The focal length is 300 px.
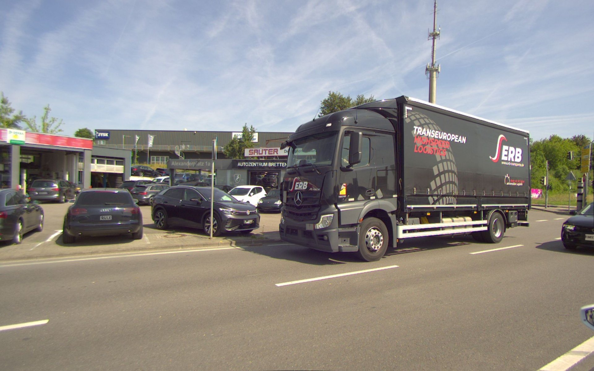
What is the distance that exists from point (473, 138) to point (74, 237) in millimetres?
12340

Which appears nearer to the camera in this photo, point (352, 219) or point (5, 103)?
point (352, 219)

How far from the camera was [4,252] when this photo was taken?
6718 mm

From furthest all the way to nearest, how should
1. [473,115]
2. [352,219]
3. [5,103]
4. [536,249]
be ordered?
1. [5,103]
2. [473,115]
3. [536,249]
4. [352,219]

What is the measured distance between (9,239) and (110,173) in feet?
103

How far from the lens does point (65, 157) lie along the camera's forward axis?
97.2 feet

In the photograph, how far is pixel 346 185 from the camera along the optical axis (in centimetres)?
689

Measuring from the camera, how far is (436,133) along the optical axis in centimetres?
845

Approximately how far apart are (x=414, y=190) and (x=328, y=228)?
2.48 m

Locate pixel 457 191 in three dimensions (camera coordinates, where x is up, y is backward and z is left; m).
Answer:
(-0.12, -8.89, -4.62)

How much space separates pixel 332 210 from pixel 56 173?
34924mm

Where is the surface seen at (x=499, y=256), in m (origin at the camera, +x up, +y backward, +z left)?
(-1.63, -7.51, -4.94)

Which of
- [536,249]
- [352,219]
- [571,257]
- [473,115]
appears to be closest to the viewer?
[352,219]

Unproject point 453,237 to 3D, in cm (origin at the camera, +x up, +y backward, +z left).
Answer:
(-169, -1069, -540)

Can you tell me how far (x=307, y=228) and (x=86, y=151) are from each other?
2646 centimetres

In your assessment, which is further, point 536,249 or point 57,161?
point 57,161

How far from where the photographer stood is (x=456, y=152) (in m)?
8.99

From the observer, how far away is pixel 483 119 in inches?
390

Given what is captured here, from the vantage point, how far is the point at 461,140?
30.1 feet

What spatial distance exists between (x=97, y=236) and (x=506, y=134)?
13.9 meters

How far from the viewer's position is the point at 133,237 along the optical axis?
892 centimetres

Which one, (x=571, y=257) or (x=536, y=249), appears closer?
(x=571, y=257)

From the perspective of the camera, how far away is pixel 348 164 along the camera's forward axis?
23.3ft
